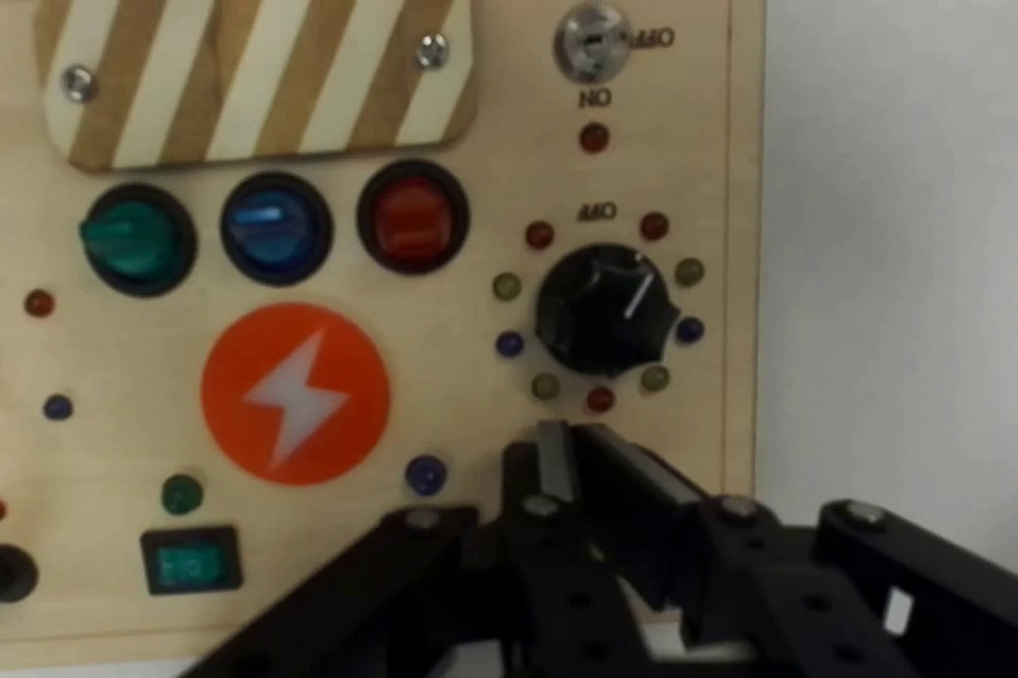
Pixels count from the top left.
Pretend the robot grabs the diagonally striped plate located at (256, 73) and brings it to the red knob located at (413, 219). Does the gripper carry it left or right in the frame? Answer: right
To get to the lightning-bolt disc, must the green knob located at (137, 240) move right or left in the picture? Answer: right
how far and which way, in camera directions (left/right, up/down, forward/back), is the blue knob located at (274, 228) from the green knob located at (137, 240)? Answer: right: 2.7cm; up: 0.2cm; forward: 0.0cm
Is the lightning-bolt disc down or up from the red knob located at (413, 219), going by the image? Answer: down
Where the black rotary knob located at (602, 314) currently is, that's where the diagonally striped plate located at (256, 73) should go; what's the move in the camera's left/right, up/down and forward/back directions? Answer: right: 6.5cm; down: 4.6cm; back: 0.3cm
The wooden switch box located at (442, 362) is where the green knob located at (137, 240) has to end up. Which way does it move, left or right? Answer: right
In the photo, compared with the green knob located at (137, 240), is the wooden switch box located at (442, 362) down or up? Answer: down
